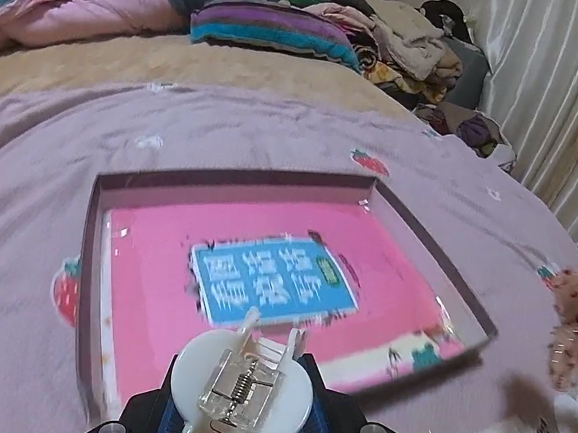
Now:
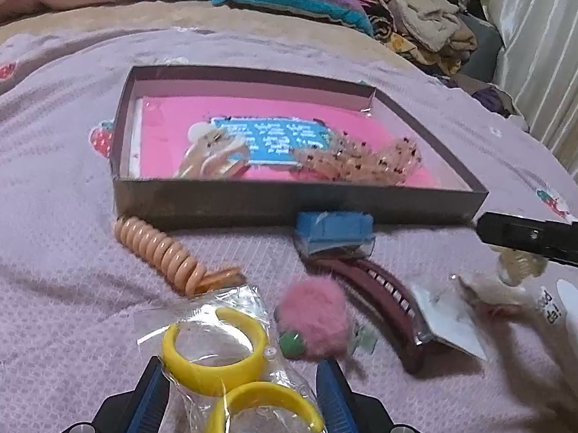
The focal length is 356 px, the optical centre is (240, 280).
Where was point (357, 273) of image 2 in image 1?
out of view
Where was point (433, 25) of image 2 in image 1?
[419, 52]
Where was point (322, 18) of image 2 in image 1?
[307, 53]
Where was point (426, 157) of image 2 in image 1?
[431, 274]
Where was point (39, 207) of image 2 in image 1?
[10, 410]
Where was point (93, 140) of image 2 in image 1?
[57, 297]
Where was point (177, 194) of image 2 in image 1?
hidden
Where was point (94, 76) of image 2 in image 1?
[56, 177]
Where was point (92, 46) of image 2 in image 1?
[56, 118]
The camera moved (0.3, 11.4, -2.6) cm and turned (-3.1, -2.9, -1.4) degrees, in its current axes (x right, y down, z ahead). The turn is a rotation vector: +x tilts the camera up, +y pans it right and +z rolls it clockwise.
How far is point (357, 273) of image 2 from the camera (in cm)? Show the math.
Match in image 1: out of view, so can't triangulate
Depth by eye ≈ 19.5 cm
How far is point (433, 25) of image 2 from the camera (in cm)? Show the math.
Match in image 1: (419, 52)
Lens distortion: too large to triangulate
Depth by eye ≈ 124.4 cm
